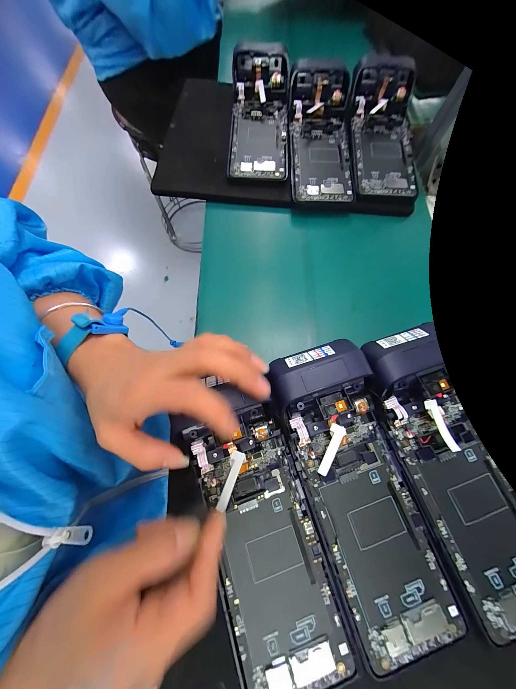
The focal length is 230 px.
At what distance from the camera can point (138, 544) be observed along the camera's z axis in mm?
142

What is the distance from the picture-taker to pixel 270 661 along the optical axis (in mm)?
157

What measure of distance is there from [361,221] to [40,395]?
0.380 m

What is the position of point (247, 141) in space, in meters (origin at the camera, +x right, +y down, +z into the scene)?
(-0.015, -0.278, 0.316)

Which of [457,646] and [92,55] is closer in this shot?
[457,646]

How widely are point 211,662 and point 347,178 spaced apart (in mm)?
478

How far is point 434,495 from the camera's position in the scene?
0.608 feet

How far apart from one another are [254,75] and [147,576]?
0.537 meters

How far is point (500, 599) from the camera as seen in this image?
16.4cm

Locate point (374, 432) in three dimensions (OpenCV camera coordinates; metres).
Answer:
(0.102, 0.077, 0.200)

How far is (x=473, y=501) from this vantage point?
0.604ft

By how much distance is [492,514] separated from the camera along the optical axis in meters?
0.181

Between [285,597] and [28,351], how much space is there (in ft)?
0.817

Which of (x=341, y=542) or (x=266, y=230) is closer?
(x=341, y=542)

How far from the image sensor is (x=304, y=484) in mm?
190

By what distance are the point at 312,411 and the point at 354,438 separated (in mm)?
46

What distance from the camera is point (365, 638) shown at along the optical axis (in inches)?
6.33

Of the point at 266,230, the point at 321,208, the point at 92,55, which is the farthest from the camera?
the point at 92,55

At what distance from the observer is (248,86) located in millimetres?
322

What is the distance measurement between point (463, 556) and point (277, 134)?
1.593 ft

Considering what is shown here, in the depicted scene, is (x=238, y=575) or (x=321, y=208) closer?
(x=238, y=575)

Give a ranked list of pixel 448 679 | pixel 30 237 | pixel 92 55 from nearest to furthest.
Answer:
1. pixel 448 679
2. pixel 30 237
3. pixel 92 55

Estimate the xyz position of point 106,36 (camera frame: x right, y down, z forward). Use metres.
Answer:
(-0.326, -0.663, 0.496)
